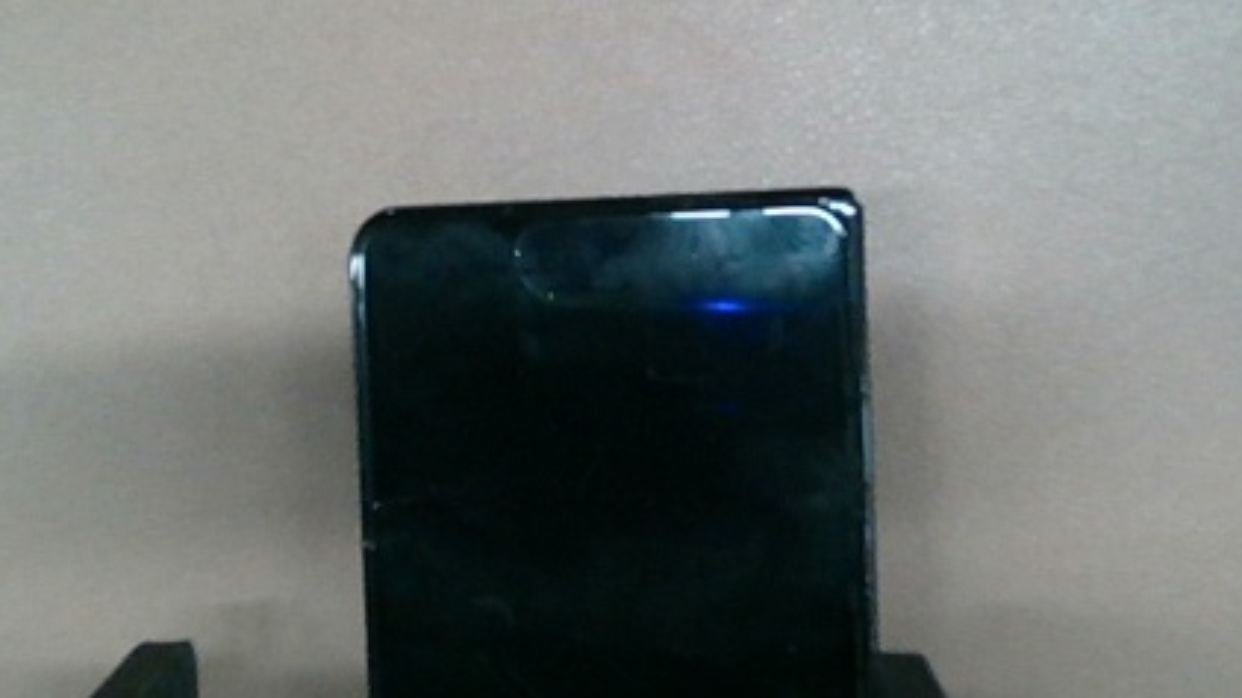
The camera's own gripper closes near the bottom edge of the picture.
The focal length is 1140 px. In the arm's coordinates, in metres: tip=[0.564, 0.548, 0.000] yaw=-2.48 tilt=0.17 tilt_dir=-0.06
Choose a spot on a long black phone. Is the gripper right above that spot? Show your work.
Long black phone: at (619, 399)
Going straight down, the gripper lands at: (541, 672)
Offset right in the picture ≈ 0.013 m
Offset up in the picture ≈ 0.042 m
Picture right, in the arm's axes = (cos(yaw), sin(yaw)) = (cos(-2.48), sin(-2.48)) = (-0.789, -0.614)
Picture up, in the arm's axes = (-sin(yaw), cos(yaw)) = (0.614, -0.789)
Move = offset right × picture right + offset up × picture up = 0.013 × (-0.789, -0.614) + 0.042 × (0.614, -0.789) = (0.016, -0.041) m
Target = tip + move = (0.564, 0.548) + (0.016, -0.041) = (0.580, 0.507) m
Length of the move = √(0.016² + (-0.041)²) = 0.044 m
Lined up (within 0.02 m)? 0.044 ≥ 0.02, so no
